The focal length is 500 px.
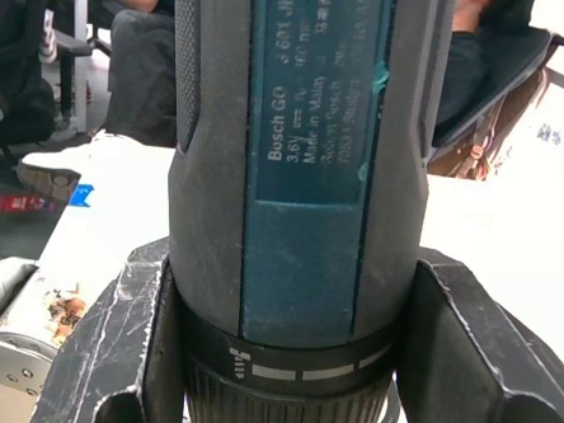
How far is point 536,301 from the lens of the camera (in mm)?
450

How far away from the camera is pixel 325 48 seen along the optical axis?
0.186 feet

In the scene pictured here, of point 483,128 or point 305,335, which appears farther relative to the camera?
point 483,128

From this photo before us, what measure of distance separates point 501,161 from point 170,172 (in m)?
1.333

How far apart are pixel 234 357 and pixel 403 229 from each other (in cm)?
3.0

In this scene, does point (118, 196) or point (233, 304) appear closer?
point (233, 304)

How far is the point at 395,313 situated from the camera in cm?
7.6

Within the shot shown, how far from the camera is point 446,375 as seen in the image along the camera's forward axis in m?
0.069

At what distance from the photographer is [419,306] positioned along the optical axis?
7.8 centimetres

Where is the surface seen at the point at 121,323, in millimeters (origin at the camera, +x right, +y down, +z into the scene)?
(-20, 14, 63)

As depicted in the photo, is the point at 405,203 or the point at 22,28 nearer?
the point at 405,203

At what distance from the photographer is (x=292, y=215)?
0.062m

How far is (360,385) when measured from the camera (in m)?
0.077

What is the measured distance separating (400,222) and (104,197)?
450mm

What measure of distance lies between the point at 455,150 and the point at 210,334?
1256 millimetres

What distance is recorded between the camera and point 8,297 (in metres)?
0.235

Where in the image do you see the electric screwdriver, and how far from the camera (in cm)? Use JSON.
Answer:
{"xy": [306, 122], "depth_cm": 5.9}

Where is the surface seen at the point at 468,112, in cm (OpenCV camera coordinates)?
(40.1, -21.6, 109.7)
